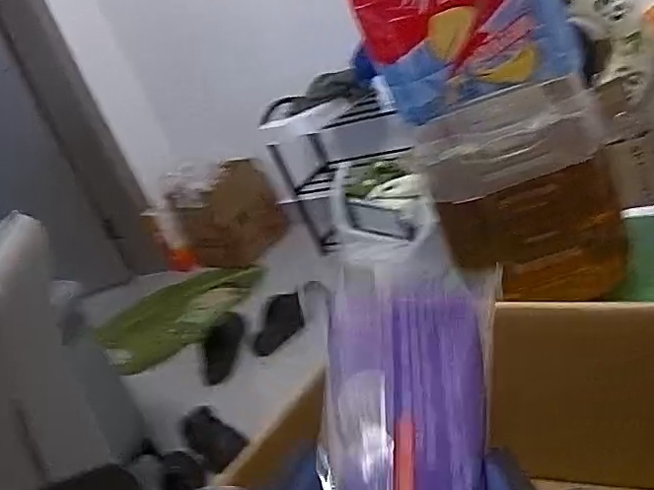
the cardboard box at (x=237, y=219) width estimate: 0.36 meters
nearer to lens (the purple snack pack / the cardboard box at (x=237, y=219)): the purple snack pack
